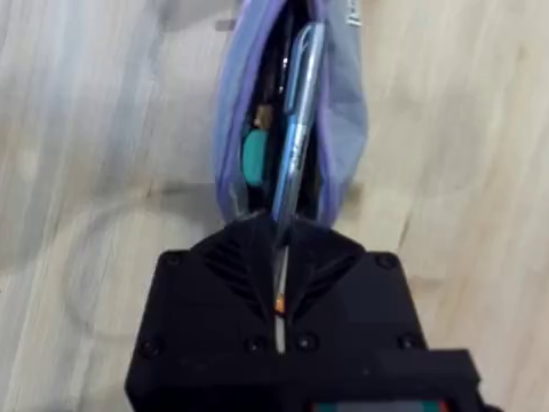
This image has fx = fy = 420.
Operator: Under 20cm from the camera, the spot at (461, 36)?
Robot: nope
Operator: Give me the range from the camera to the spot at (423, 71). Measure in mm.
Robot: 341mm
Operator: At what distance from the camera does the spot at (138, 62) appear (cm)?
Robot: 31.9cm
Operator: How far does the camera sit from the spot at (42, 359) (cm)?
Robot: 33.6cm
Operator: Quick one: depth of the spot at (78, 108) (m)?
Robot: 0.319m
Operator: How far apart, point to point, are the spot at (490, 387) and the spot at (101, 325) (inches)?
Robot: 13.4in
